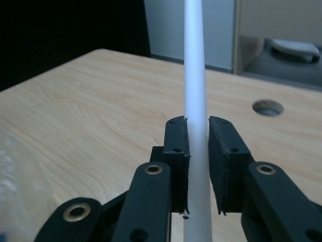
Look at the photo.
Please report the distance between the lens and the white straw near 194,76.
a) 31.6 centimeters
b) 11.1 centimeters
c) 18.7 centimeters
b) 11.1 centimeters

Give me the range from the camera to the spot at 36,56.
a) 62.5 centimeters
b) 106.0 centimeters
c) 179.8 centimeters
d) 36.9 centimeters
b) 106.0 centimeters

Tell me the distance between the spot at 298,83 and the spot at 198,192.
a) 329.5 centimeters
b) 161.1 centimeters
b) 161.1 centimeters

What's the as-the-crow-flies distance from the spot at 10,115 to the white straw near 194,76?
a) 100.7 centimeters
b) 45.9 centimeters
b) 45.9 centimeters

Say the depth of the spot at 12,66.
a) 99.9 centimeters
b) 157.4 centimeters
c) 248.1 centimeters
a) 99.9 centimeters

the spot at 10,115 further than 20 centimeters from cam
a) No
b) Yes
b) Yes

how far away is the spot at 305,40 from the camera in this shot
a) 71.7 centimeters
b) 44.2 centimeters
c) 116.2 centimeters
c) 116.2 centimeters

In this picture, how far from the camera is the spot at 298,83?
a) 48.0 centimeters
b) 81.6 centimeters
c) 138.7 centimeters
c) 138.7 centimeters

